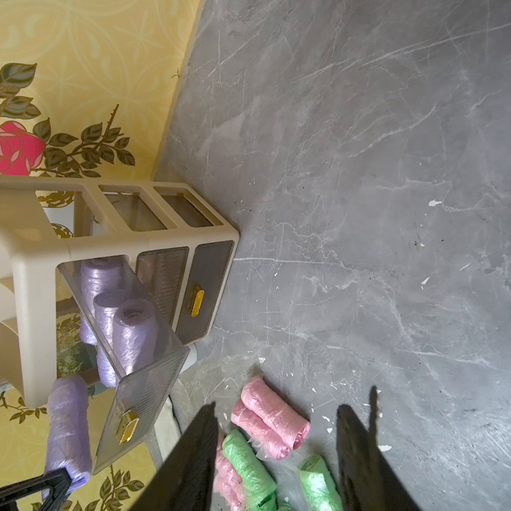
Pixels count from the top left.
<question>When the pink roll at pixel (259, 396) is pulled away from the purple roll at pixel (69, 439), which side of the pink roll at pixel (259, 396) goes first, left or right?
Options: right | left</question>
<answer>right</answer>
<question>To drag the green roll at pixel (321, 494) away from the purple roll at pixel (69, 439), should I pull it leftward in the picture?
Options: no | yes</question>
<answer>no</answer>
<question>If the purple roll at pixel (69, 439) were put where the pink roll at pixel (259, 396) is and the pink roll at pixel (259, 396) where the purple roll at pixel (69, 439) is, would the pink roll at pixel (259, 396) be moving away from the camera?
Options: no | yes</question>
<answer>no</answer>
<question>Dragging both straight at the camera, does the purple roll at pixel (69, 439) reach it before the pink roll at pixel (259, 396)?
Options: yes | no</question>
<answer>yes</answer>
